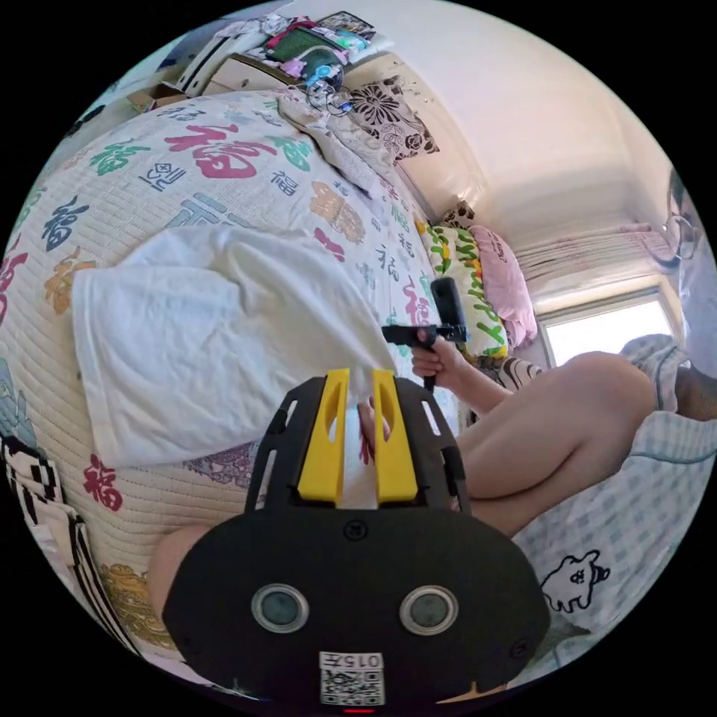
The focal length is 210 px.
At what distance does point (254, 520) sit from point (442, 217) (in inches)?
70.16

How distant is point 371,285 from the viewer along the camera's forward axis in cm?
40.4

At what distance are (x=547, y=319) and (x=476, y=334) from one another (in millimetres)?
992

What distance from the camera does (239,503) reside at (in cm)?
14.8

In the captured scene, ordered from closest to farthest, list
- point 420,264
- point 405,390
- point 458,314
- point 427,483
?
point 427,483, point 405,390, point 458,314, point 420,264

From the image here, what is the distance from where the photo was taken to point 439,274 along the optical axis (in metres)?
0.916

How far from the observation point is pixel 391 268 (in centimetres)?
51.0

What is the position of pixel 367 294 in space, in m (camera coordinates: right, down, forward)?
(0.012, -0.134, 0.385)

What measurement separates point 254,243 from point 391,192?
0.861 meters

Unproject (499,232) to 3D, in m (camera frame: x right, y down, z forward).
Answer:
(1.197, -1.149, 1.364)

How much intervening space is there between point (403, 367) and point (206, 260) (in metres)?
0.369

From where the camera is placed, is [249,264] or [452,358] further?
[452,358]

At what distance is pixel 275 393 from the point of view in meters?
0.206

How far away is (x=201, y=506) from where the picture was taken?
12.1cm

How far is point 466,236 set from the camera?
3.427 feet

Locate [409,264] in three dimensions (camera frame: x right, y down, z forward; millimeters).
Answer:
(158, -332, 631)

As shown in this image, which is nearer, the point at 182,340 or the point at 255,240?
the point at 182,340

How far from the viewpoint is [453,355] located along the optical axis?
33.7 cm

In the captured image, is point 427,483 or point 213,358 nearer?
point 427,483

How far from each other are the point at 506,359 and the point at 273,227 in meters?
1.051

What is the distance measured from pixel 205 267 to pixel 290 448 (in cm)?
20.7

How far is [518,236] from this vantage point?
52.41 inches

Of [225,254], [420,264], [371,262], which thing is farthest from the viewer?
[420,264]
